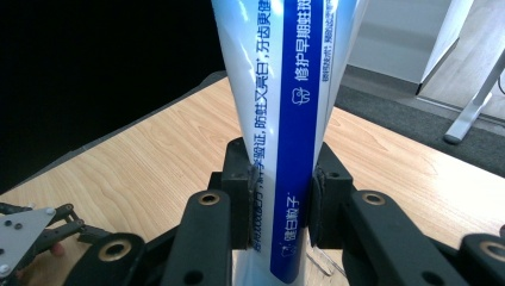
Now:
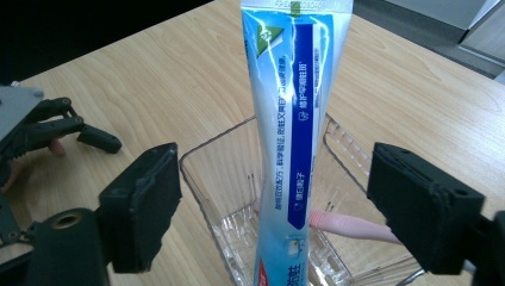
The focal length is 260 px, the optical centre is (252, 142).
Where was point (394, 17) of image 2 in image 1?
[358, 77]
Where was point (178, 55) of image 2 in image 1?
[165, 147]
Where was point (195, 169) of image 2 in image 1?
hidden
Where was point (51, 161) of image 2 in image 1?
[51, 261]
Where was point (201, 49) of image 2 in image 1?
[185, 139]
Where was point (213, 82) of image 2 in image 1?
[197, 170]
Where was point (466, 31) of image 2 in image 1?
[419, 85]
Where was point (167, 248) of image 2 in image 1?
out of view
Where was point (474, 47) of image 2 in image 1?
[430, 96]
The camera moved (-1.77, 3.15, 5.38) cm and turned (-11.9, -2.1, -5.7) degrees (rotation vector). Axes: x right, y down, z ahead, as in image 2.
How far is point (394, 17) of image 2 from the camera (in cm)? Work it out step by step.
Match in image 1: (358, 77)
Lens distortion: small
Without the rotation = (358, 77) rotated by (11.9, 2.1, 5.7) degrees = (387, 27)
Shift in y = 27 - 17 = 10 px
Pixels from centre = 27 - 142 = -115 px
Depth = (focal length * move down - pixels from centre * move ahead) / shift = (260 * 3.15 - (-115) * 5.38) / 10 = (819 - (-618.7)) / 10 = 1437.7 / 10 = 143.8 cm
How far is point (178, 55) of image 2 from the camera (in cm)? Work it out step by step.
Match in image 1: (165, 147)
Lens distortion: small
Without the rotation = (165, 147) rotated by (11.9, 2.1, 5.7) degrees = (176, 84)
Shift in y = 84 - 55 = 29 px
Pixels from centre = 84 - 142 = -58 px
Depth = (focal length * move down - pixels from centre * move ahead) / shift = (260 * 3.15 - (-58) * 5.38) / 29 = (819 - (-312.04)) / 29 = 1131.04 / 29 = 39.0 cm
